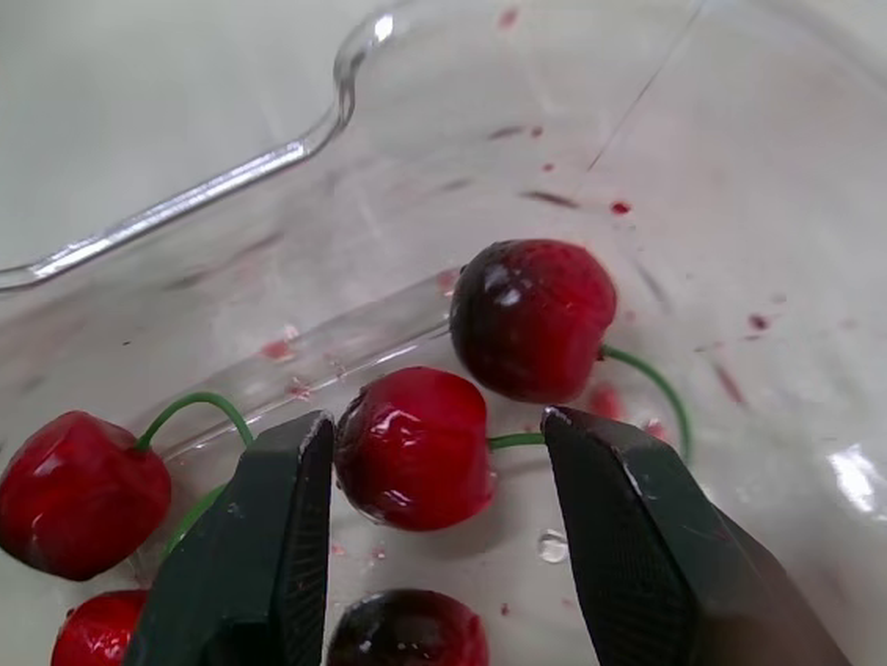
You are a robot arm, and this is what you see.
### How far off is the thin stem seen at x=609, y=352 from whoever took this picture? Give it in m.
0.129 metres.

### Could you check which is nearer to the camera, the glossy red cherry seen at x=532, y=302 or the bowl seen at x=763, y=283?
The glossy red cherry.

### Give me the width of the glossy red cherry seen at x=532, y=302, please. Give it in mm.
30 millimetres.

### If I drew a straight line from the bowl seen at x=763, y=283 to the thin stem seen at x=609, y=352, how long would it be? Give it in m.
0.038 metres.

